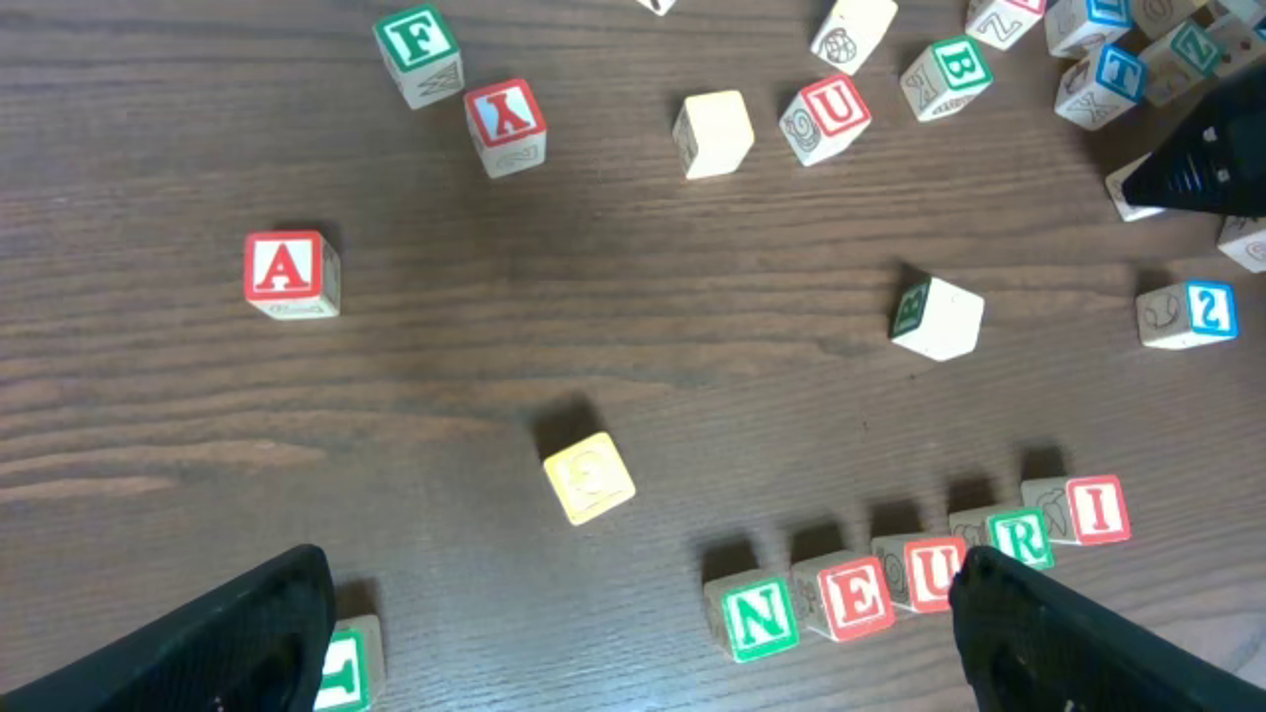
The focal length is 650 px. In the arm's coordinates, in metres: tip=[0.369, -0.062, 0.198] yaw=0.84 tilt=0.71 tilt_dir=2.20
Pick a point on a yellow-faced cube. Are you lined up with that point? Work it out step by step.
Yellow-faced cube: pixel (590, 481)
Going straight down, the gripper lands at: (553, 536)
Offset right in the picture ≈ 0.013 m
Offset up in the picture ≈ 0.023 m
Picture right, in the arm's axes = (cos(yaw), sin(yaw)) = (cos(0.84), sin(0.84)) = (0.667, 0.745)
Picture up, in the arm's axes = (-sin(yaw), cos(yaw)) = (-0.745, 0.667)
Move = offset right * picture right + offset up * picture up = 0.013 * (0.667, 0.745) + 0.023 * (-0.745, 0.667) = (-0.008, 0.025) m
Target = tip + move = (0.369, -0.062) + (-0.008, 0.025) = (0.361, -0.037) m
Length of the move = sqrt((-0.008)^2 + 0.025^2) = 0.026 m
Lined up (within 0.02 m)? 0.026 >= 0.02, so no
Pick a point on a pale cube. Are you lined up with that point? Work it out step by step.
Pale cube: pixel (942, 309)
Going straight down, the gripper lands at: (553, 536)
Offset right in the picture ≈ 0.183 m
Offset up in the picture ≈ 0.109 m
Picture right, in the arm's axes = (cos(yaw), sin(yaw)) = (cos(0.84), sin(0.84)) = (0.667, 0.745)
Picture up, in the arm's axes = (-sin(yaw), cos(yaw)) = (-0.745, 0.667)
Move = offset right * picture right + offset up * picture up = 0.183 * (0.667, 0.745) + 0.109 * (-0.745, 0.667) = (0.041, 0.209) m
Target = tip + move = (0.369, -0.062) + (0.041, 0.209) = (0.410, 0.147) m
Length of the move = sqrt(0.041^2 + 0.209^2) = 0.213 m
Lined up (within 0.02 m)? 0.213 >= 0.02, so no
